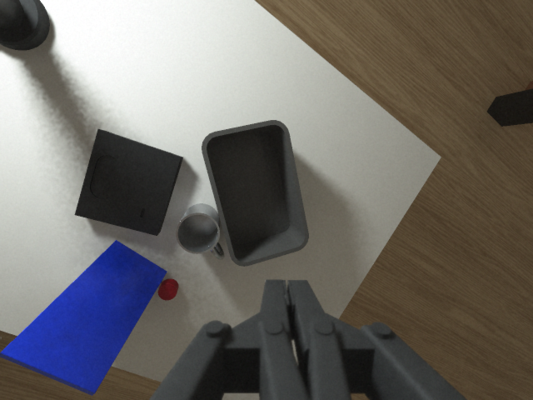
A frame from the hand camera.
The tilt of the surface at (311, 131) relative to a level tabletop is 0 deg.
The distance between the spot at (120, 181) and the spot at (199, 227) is 153 mm.
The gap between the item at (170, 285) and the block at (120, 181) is 95 mm.
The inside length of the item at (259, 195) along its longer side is 203 mm.
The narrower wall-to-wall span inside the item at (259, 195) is 121 mm.
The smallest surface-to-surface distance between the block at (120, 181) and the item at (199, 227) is 31 mm.
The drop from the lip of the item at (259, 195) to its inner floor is 86 mm.
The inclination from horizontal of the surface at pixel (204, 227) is 0 deg.
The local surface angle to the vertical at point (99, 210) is 90 deg.
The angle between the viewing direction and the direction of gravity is 15 deg.
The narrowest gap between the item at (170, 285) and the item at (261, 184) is 126 mm.
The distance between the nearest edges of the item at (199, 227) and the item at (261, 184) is 5 mm.
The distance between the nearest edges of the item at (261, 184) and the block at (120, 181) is 38 mm.
